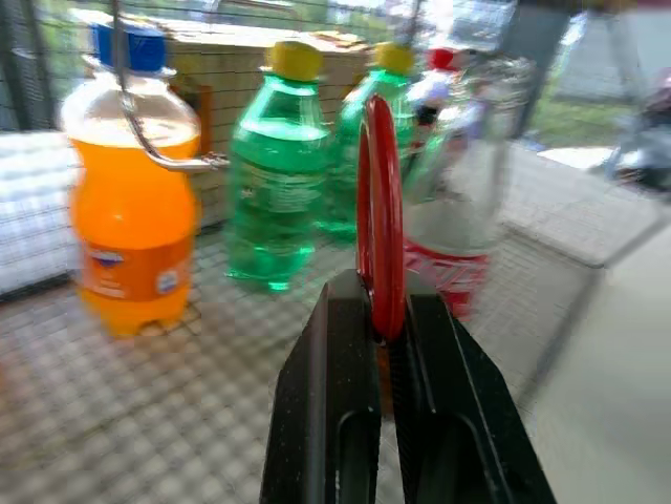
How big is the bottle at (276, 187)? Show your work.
Actual size ≈ 15.6 cm
Edges: (272, 289), (284, 41)
Size in the image = √((284 - 272)² + (289 - 41)²) = 248 px
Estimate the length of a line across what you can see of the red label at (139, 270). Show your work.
Actual size ≈ 5.7 cm
Edges: (79, 274), (189, 267)
Size in the image = √((189 - 79)² + (274 - 267)²) = 110 px
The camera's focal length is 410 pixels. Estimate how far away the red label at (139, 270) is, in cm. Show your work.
Depth = focal length × actual size / size in the image = 410 × 5.7 / 110 = 21.2 cm
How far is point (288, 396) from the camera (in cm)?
6.3
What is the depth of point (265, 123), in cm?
23.2
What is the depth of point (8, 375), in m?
0.194
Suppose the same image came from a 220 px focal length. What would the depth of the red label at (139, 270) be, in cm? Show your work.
Depth = focal length × actual size / size in the image = 220 × 5.7 / 110 = 11.4 cm
